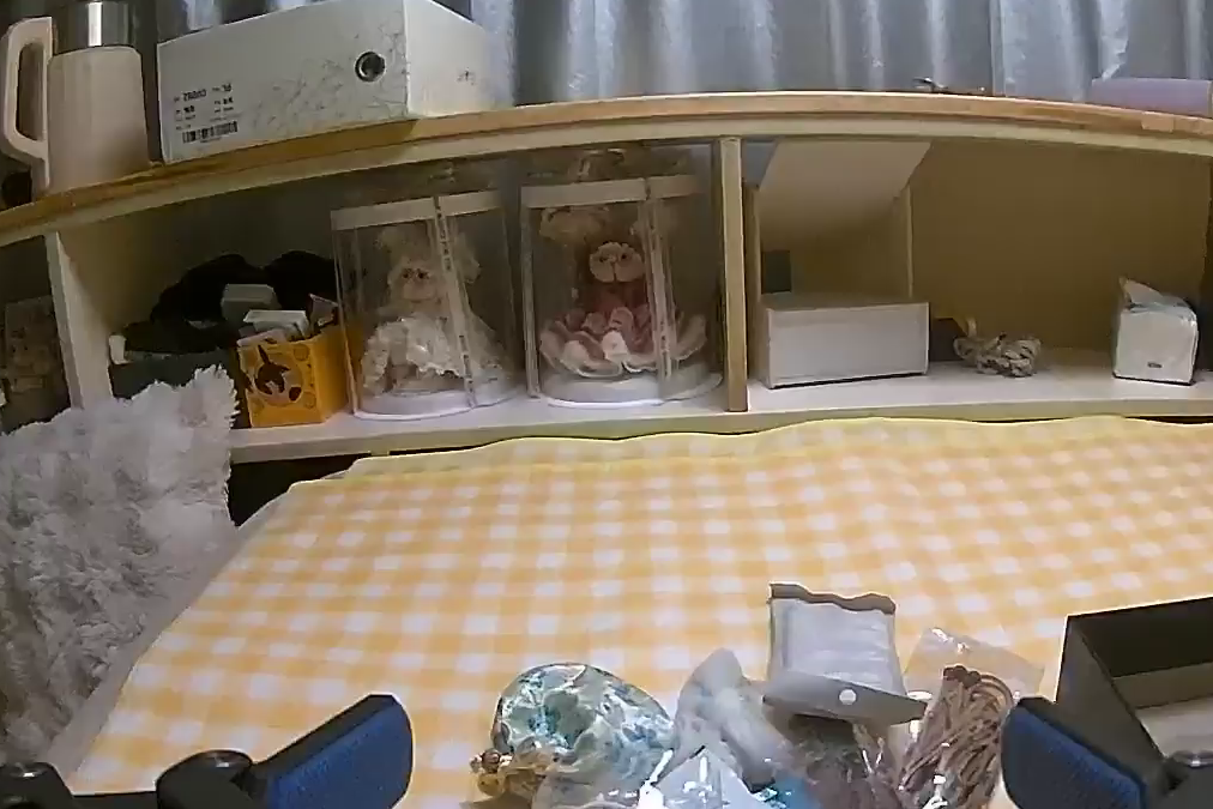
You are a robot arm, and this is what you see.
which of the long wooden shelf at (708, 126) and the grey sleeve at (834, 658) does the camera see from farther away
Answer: My answer is the long wooden shelf.
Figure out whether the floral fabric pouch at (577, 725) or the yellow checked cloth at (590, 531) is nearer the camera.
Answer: The floral fabric pouch is the nearer one.
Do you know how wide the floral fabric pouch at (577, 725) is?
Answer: 8.6 centimetres or so.
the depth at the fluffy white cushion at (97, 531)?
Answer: Looks like 67.4 centimetres.
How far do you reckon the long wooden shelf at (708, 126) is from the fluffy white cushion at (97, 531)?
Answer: I'd say 65.1 centimetres.
